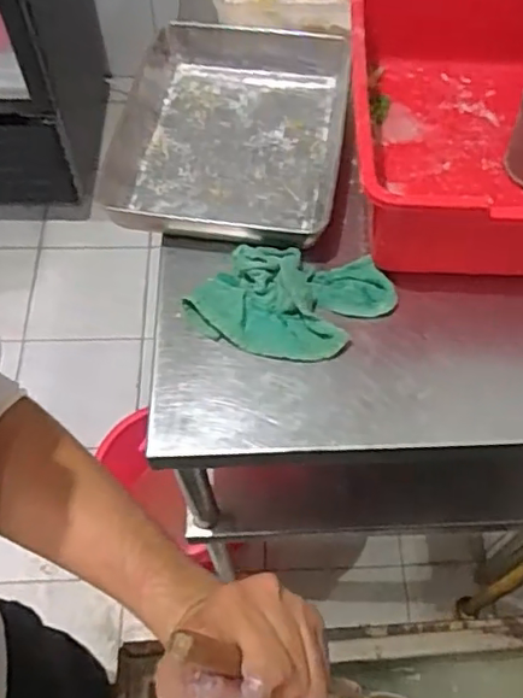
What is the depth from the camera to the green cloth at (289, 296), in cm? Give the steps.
Opposite edges: (190, 292), (390, 314)
Physical span across the view: about 22.7 cm
Apparent span = sqrt((390 - 190)^2 + (314 - 292)^2) = 201 px
Focal length: about 680 px
Distance from the camera = focal length * physical span / apparent span = 680 * 22.7 / 201 = 76.8 cm
